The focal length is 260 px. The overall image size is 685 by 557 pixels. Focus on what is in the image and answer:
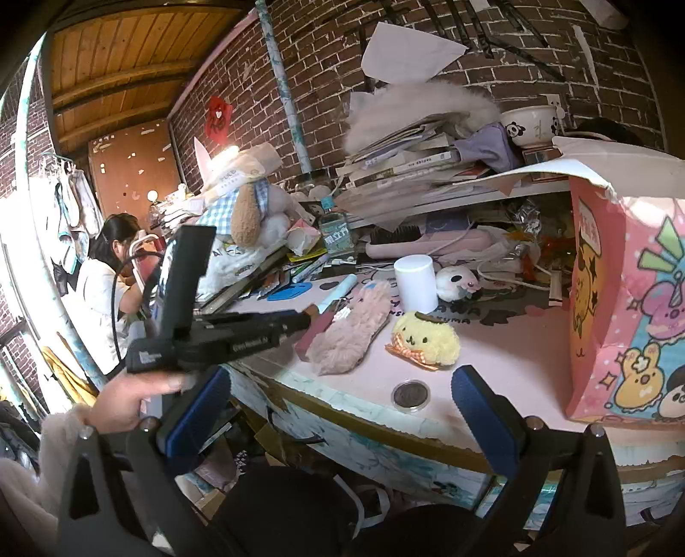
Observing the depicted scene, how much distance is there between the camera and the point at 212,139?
1148 millimetres

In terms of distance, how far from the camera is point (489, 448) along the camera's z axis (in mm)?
69

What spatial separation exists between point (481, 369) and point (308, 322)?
0.18m

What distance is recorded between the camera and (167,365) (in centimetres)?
14.6

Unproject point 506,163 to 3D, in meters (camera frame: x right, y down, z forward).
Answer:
(0.268, -0.207, 0.328)

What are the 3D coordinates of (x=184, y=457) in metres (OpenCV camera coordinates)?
(-0.051, 0.055, 0.061)

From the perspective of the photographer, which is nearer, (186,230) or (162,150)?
(186,230)

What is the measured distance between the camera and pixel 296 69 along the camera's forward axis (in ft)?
2.29

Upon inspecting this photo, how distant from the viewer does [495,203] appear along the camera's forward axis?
0.38 metres

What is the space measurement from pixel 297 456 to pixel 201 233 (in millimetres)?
757

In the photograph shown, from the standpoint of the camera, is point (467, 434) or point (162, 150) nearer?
point (467, 434)

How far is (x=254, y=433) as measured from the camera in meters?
0.76

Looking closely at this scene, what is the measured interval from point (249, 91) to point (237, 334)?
1185 millimetres

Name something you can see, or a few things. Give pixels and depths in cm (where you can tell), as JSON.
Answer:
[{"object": "coin", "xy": [411, 394], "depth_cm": 17.4}, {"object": "paper bag", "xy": [629, 300]}]

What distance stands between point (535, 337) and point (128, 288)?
3.470ft

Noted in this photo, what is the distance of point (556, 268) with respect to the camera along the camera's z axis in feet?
0.80

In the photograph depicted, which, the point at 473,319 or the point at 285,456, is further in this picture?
the point at 285,456

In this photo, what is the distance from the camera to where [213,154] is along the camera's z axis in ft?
3.98
